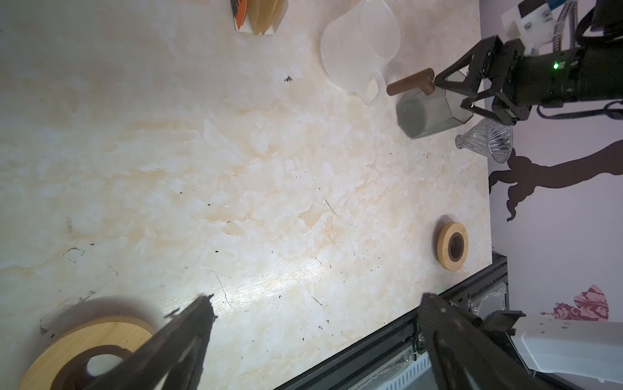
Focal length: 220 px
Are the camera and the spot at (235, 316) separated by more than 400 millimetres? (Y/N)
N.
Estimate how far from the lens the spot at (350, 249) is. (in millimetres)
Roughly 373 millimetres from the viewpoint.
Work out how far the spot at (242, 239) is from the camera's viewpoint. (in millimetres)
288 millimetres, roughly.
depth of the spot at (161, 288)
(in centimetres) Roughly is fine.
Around 25 centimetres.
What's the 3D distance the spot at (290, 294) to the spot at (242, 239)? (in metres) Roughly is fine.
I get 0.11 metres.
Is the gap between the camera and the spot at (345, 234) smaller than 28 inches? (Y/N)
Y.
